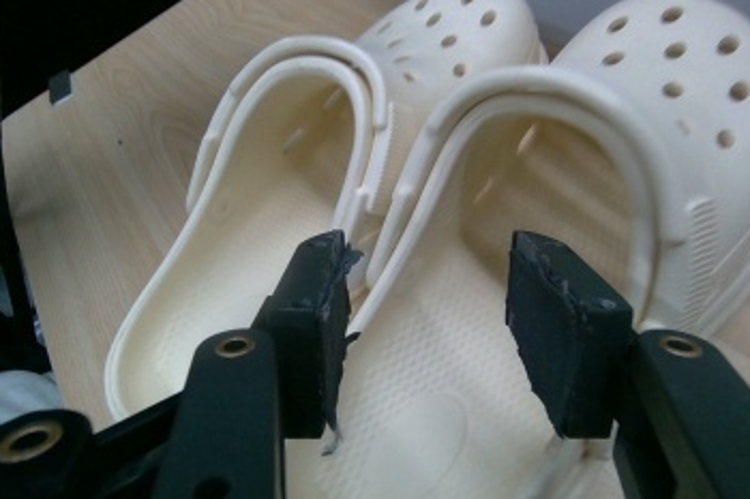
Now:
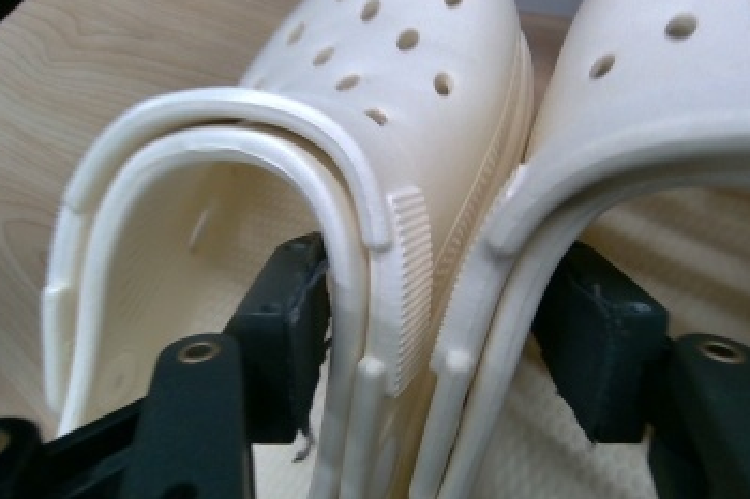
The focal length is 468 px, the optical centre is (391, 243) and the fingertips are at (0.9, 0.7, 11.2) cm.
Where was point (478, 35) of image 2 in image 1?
[496, 45]
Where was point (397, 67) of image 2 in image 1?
[435, 55]
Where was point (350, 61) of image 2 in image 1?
[409, 47]
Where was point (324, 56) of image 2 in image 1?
[395, 43]
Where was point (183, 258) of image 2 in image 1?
[276, 153]
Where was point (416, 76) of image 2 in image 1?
[445, 62]
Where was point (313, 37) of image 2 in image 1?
[393, 31]
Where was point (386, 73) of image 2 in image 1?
[427, 58]
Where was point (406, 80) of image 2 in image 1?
[437, 63]
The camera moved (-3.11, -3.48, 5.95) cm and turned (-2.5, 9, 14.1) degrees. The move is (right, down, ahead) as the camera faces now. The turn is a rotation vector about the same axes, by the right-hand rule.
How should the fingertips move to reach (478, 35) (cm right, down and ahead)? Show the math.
Match in image 1: (496, 45)
Lens distortion: small
Without the rotation = (496, 45) rotated by (2.5, -9, -14.1) degrees = (369, 13)
Parallax in x = 369 − 478 = -109 px
Pixels from centre = 369 − 391 = -22 px
Depth = (focal length × move right − pixels from centre × move ahead) / parallax = (468 × (-3.11) − (-22) × 5.95) / (-109) = (-1455.48 − (-130.9)) / (-109) = -1324.58 / (-109) = 12.2 cm
Right of the camera = (x − centre x) × depth / focal length = (478 − 391) × 12.2 / 468 = 2.3 cm
Down from the camera = (y − centre y) × depth / focal length = (35 − 243) × 12.2 / 468 = -5.4 cm
Offset = (right, down, depth) − fingertips = (2.3, -5.4, 12.2) − (0.9, 0.7, 11.2) = (1.4, -6.1, 1.0) cm
Would the fingertips close on that exact spot? no
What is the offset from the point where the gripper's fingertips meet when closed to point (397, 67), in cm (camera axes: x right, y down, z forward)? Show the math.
Match in image 1: (435, 55)
Lens distortion: small
Without the rotation = (435, 55) rotated by (2.5, -9, -14.1) degrees = (311, 34)
Parallax in x = 311 − 397 = -86 px
Pixels from centre = 311 − 391 = -80 px
Depth = (focal length × move right − pixels from centre × move ahead) / parallax = (468 × (-3.11) − (-80) × 5.95) / (-86) = (-1455.48 − (-476)) / (-86) = -979.48 / (-86) = 11.4 cm
Right of the camera = (x − centre x) × depth / focal length = (397 − 391) × 11.4 / 468 = 0.1 cm
Down from the camera = (y − centre y) × depth / focal length = (67 − 243) × 11.4 / 468 = -4.3 cm
Offset = (right, down, depth) − fingertips = (0.1, -4.3, 11.4) − (0.9, 0.7, 11.2) = (-0.8, -5.0, 0.2) cm
Would the fingertips close on that exact spot? no
